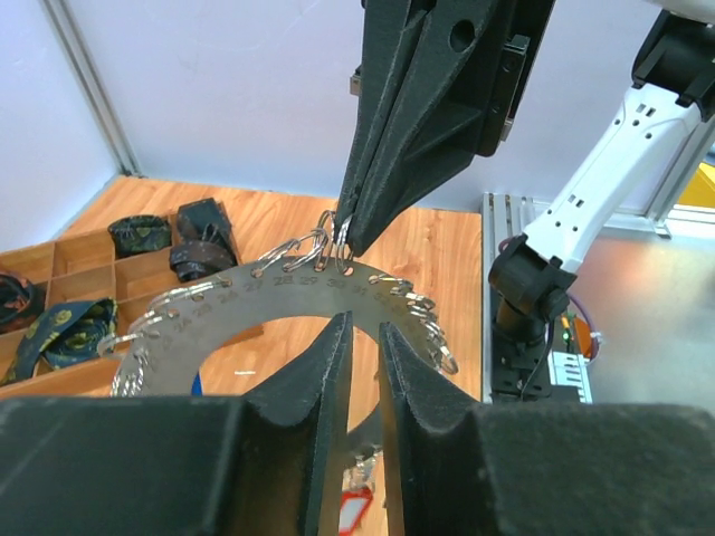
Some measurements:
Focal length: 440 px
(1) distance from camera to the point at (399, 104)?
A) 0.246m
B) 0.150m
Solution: B
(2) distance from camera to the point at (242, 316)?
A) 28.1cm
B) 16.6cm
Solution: B
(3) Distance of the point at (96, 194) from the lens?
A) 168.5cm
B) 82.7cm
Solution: B
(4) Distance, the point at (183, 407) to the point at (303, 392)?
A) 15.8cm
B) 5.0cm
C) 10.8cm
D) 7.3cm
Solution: B
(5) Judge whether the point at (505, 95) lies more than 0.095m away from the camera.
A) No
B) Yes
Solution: B
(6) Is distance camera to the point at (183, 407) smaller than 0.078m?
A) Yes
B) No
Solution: A
